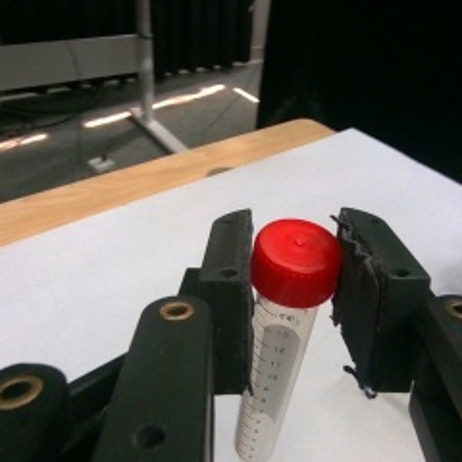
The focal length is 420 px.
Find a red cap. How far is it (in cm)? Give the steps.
Pixel: (297, 249)
Edges: (296, 220), (296, 307)
Apparent size = 307 - 220 = 87 px
Actual size ≈ 1.9 cm
Depth = focal length * actual size / apparent size = 420 * 1.9 / 87 = 9.2 cm
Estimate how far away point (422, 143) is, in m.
1.203
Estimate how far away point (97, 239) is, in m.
0.411
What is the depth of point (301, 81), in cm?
157.4
